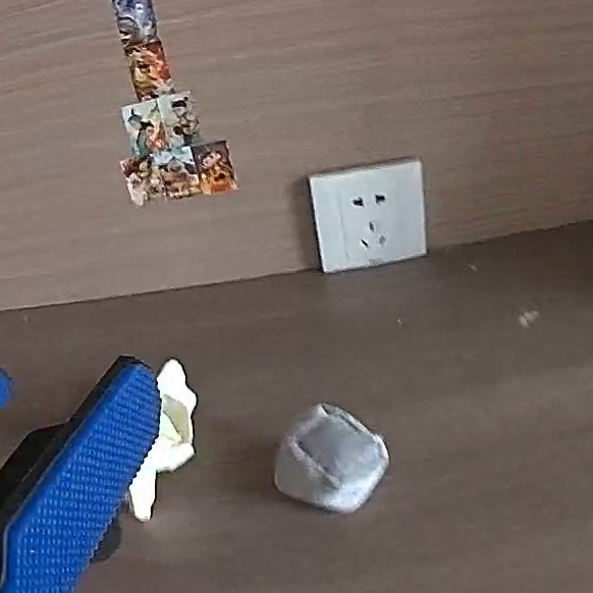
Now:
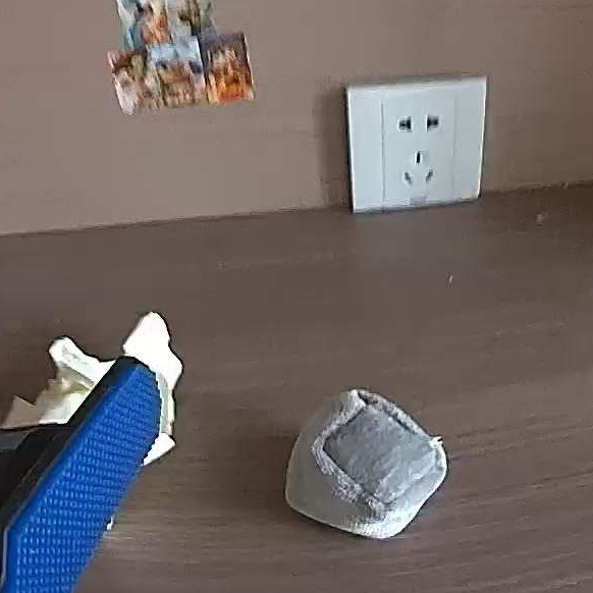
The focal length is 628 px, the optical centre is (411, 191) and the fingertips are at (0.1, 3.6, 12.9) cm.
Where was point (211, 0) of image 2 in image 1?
[197, 115]
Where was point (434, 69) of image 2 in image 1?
[379, 156]
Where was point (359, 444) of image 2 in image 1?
[322, 440]
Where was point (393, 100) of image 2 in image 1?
[347, 183]
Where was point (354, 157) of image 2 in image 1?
[319, 230]
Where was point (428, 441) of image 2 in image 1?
[371, 437]
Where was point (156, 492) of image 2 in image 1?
[178, 490]
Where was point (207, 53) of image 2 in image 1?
[198, 156]
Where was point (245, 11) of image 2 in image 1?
[224, 123]
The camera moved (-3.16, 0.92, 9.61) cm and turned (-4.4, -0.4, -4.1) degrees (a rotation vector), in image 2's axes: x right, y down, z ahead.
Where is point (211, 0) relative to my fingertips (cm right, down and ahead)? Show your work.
Same point in image 1: (197, 115)
Lens distortion: too large to triangulate
Depth by eye ~ 32.7 cm
Right of the camera ~ -11.2 cm
Down from the camera ~ -10.7 cm
From the fingertips = (right, down, depth) - fingertips = (-11.2, -10.7, 32.7) - (0.1, 3.6, 12.9) = (-11.3, -14.3, 19.8) cm
Is that point where the fingertips would close? no
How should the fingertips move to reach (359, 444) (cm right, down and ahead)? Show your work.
Same point in image 1: (322, 440)
Lens distortion: too large to triangulate
Depth by eye ~ 20.6 cm
Right of the camera ~ -1.8 cm
Down from the camera ~ 8.8 cm
From the fingertips = (right, down, depth) - fingertips = (-1.8, 8.8, 20.6) - (0.1, 3.6, 12.9) = (-1.9, 5.2, 7.7) cm
Is that point where the fingertips would close? no
